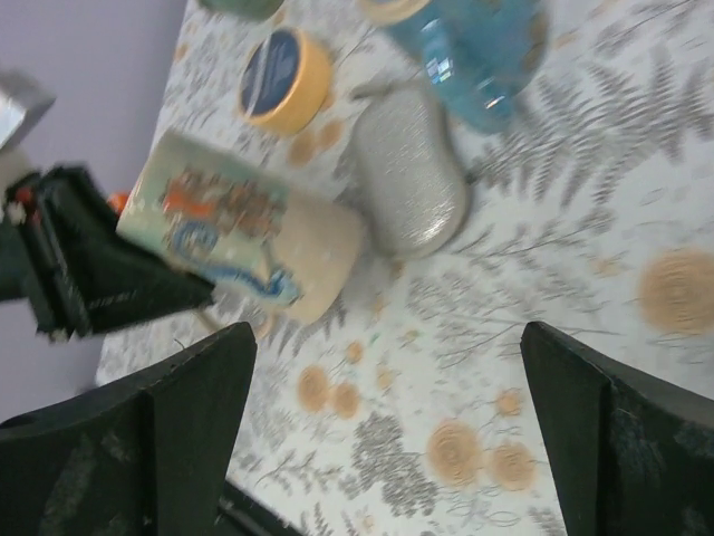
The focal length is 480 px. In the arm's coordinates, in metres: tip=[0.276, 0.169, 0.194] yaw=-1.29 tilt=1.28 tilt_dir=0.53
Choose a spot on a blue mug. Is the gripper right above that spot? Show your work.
Blue mug: pixel (475, 39)
Going straight down, the gripper lands at: (583, 376)
Gap right in the picture ≈ -0.013 m
Gap up in the picture ≈ 0.195 m
Picture right, in the arm's axes = (cos(yaw), sin(yaw)) = (cos(-1.29), sin(-1.29)) = (0.277, -0.961)
Picture up, in the arm's axes = (-sin(yaw), cos(yaw)) = (0.961, 0.277)
Move = gap right * picture right + gap up * picture up = -0.013 * (0.277, -0.961) + 0.195 * (0.961, 0.277) = (0.184, 0.067) m
New position = tip + move = (0.276, 0.169) + (0.184, 0.067) = (0.460, 0.236) m
Distance to move = sqrt(0.184^2 + 0.067^2) = 0.196 m
Lined up (within 0.02 m)? 0.196 >= 0.02, so no
